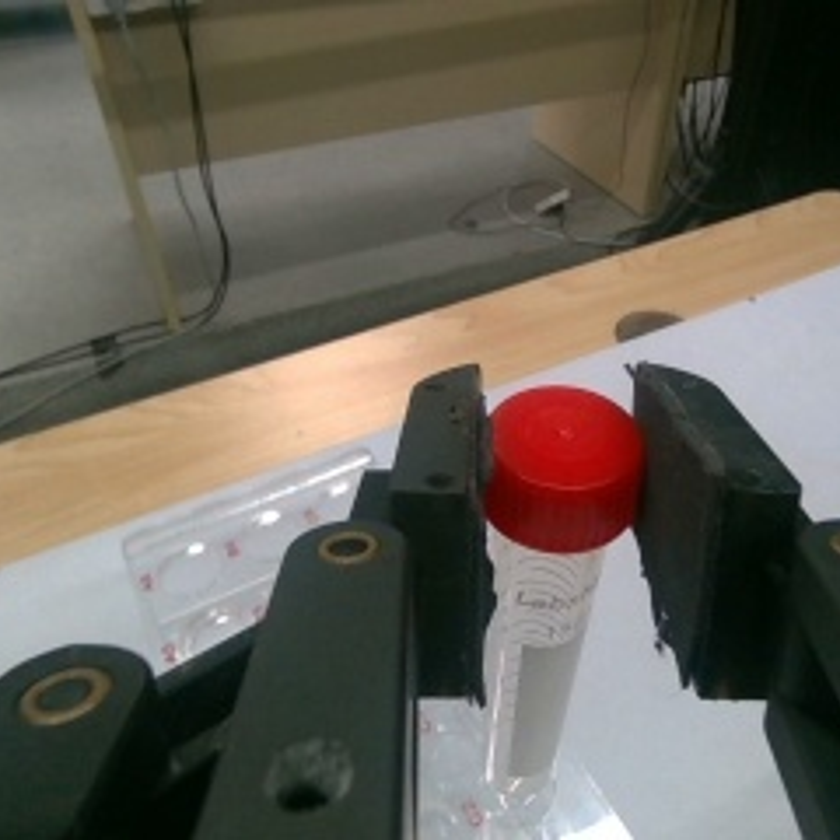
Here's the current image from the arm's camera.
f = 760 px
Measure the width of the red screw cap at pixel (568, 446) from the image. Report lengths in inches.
0.7 in
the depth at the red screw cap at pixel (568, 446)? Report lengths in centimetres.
9.0 cm
